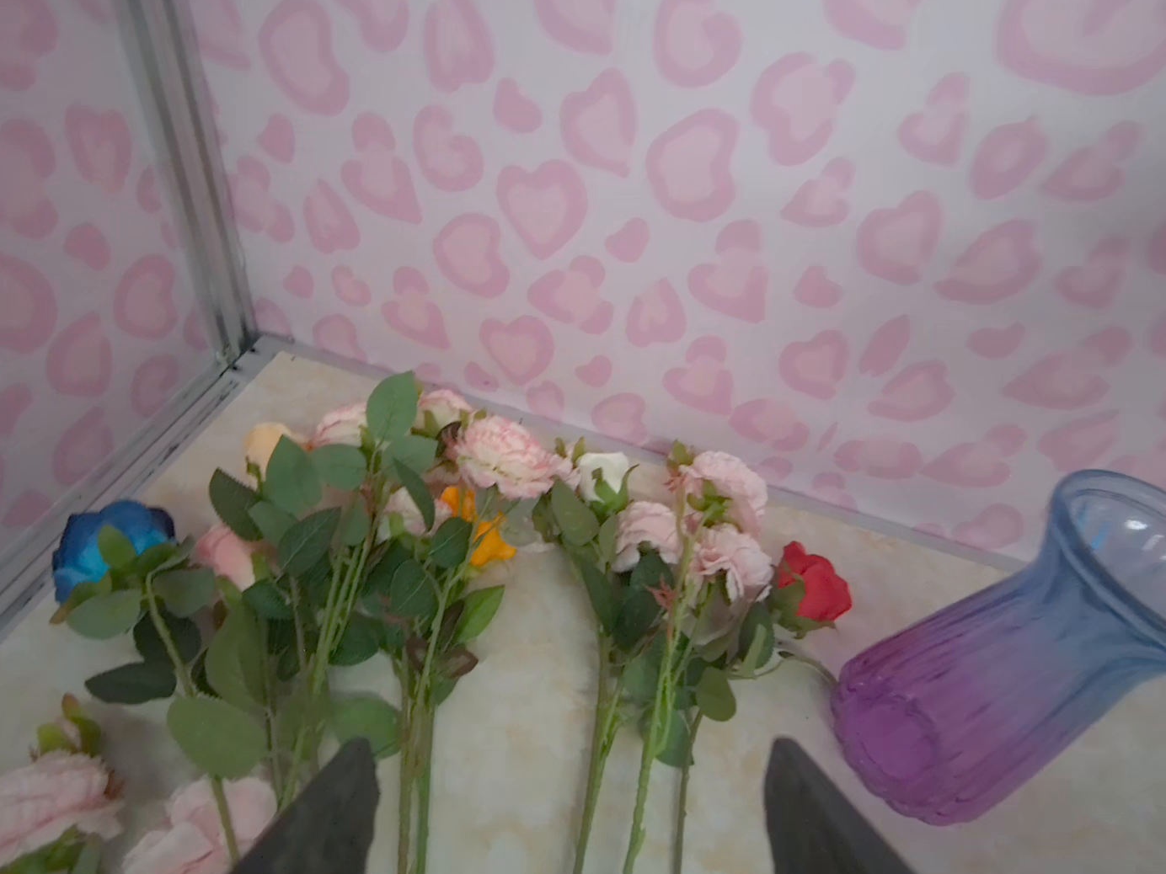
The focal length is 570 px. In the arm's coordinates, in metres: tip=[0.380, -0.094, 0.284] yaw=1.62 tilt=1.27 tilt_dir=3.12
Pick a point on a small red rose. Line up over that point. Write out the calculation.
Small red rose: at (815, 585)
Where the gripper would land: below the image
Offset right in the image ≈ 0.248 m
Offset up in the image ≈ 0.205 m
Image right, in the arm's axes = (cos(yaw), sin(yaw)) = (cos(1.62), sin(1.62)) = (-0.049, 0.999)
Image up, in the arm's axes = (-sin(yaw), cos(yaw)) = (-0.999, -0.049)
Move = offset right · image right + offset up · image up = 0.248 · (-0.049, 0.999) + 0.205 · (-0.999, -0.049) = (-0.217, 0.238) m
New position = tip + move = (0.380, -0.094) + (-0.217, 0.238) = (0.163, 0.144) m
Distance to move = √((-0.217)² + 0.238²) = 0.322 m
Lined up to begin with (within 0.02 m)? 0.322 ≥ 0.02, so no
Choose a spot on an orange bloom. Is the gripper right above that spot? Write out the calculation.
Orange bloom: at (491, 548)
Where the gripper would land: below the image
Offset right in the image ≈ 0.002 m
Offset up in the image ≈ 0.215 m
Image right, in the arm's axes = (cos(yaw), sin(yaw)) = (cos(1.62), sin(1.62)) = (-0.049, 0.999)
Image up, in the arm's axes = (-sin(yaw), cos(yaw)) = (-0.999, -0.049)
Move = offset right · image right + offset up · image up = 0.002 · (-0.049, 0.999) + 0.215 · (-0.999, -0.049) = (-0.215, -0.009) m
New position = tip + move = (0.380, -0.094) + (-0.215, -0.009) = (0.165, -0.103) m
Distance to move = √((-0.215)² + (-0.009)²) = 0.215 m
Lined up (within 0.02 m)? 0.215 ≥ 0.02, so no
